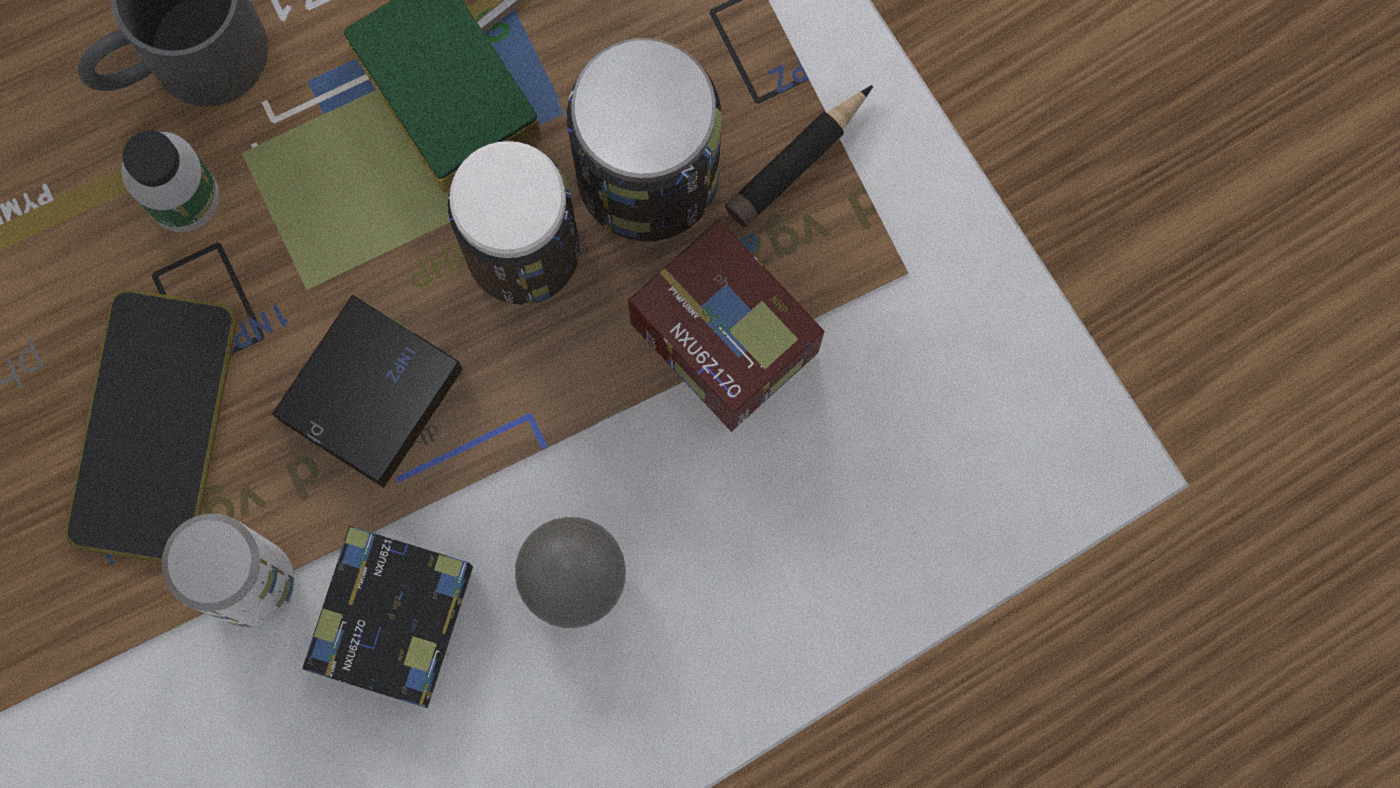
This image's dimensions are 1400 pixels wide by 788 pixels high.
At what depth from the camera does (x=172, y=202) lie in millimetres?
1489

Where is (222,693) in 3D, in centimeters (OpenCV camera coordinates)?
(-28.1, 17.6, 151.6)

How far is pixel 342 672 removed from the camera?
1.488 metres

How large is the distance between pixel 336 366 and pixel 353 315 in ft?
0.105

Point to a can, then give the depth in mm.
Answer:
[227,571], 1391 mm

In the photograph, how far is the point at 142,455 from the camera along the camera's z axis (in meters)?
1.527

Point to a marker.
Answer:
[793, 160]

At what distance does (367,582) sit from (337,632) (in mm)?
33

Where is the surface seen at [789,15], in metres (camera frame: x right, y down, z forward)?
(0.055, -0.233, 1.583)

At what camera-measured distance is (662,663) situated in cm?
152.0

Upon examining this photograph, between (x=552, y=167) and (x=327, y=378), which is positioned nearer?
(x=552, y=167)

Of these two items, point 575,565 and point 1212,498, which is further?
point 1212,498

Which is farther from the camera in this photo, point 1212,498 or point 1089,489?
point 1212,498

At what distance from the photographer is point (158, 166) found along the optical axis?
57.56 inches

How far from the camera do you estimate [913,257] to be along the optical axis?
155.9 centimetres

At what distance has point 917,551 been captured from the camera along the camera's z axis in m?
1.531

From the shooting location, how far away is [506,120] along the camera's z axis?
1.528m

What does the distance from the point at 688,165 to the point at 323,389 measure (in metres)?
0.266

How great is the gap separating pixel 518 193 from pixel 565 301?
0.476ft
